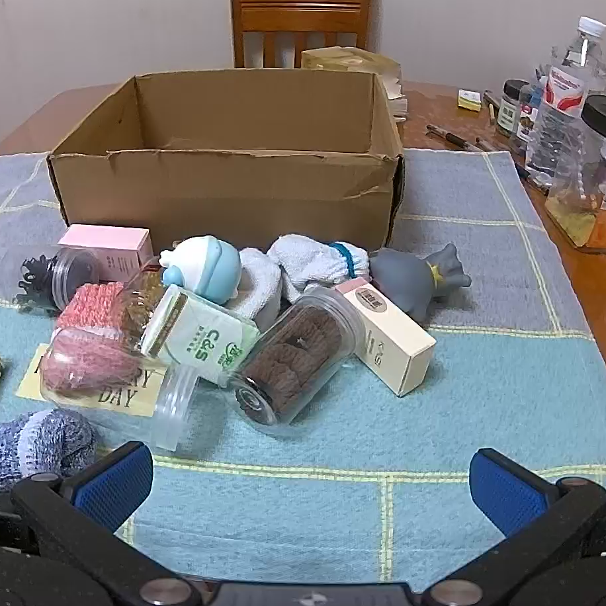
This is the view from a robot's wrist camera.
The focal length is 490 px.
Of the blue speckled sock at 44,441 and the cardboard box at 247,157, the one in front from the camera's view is the blue speckled sock.
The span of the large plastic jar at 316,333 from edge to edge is 5.0 centimetres.
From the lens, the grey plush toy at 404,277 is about 35.4 centimetres away.
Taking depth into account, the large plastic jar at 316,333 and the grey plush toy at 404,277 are 8.6 centimetres apart.
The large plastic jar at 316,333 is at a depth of 31.5 centimetres.
